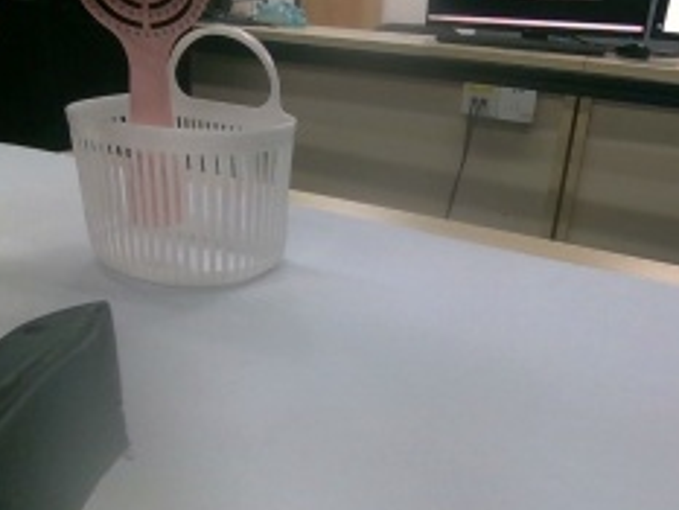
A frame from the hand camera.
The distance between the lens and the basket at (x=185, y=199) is 35 centimetres.
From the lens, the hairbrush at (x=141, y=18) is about 35 centimetres away.
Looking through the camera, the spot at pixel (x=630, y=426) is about 26 centimetres away.
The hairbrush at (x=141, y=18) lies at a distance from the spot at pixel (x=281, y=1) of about 183 centimetres.
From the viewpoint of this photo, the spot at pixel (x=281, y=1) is 205 centimetres away.
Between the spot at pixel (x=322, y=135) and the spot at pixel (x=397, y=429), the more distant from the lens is the spot at pixel (x=322, y=135).
